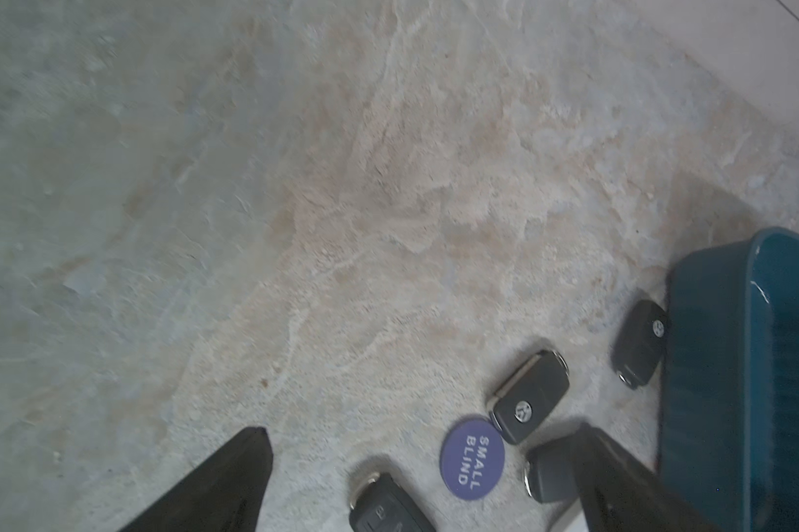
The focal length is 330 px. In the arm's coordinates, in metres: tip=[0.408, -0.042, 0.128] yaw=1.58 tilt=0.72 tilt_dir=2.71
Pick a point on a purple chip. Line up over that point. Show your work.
Purple chip: pixel (472, 447)
Where the gripper would land: (358, 371)
Gap right in the image ≈ 0.077 m
Gap up in the image ≈ -0.049 m
Image right, in the arm's axes = (cos(yaw), sin(yaw)) = (cos(1.58), sin(1.58)) = (-0.009, 1.000)
Image up, in the arm's axes = (-sin(yaw), cos(yaw)) = (-1.000, -0.009)
Move = gap right · image right + gap up · image up = 0.077 · (-0.009, 1.000) + (-0.049) · (-1.000, -0.009) = (0.048, 0.077) m
Target = tip + move = (0.408, -0.042) + (0.048, 0.077) = (0.456, 0.035) m
Length of the move = √(0.048² + 0.077²) = 0.091 m
Lined up already (within 0.02 m)? 0.091 ≥ 0.02, so no
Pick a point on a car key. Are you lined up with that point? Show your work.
Car key: pixel (528, 396)
Where the gripper would land: (358, 371)
Gap right in the image ≈ 0.113 m
Gap up in the image ≈ -0.019 m
Image right, in the arm's axes = (cos(yaw), sin(yaw)) = (cos(1.58), sin(1.58)) = (-0.009, 1.000)
Image up, in the arm's axes = (-sin(yaw), cos(yaw)) = (-1.000, -0.009)
Move = gap right · image right + gap up · image up = 0.113 · (-0.009, 1.000) + (-0.019) · (-1.000, -0.009) = (0.018, 0.113) m
Target = tip + move = (0.408, -0.042) + (0.018, 0.113) = (0.426, 0.071) m
Length of the move = √(0.018² + 0.113²) = 0.114 m
Lined up (within 0.02 m)? 0.114 ≥ 0.02, so no
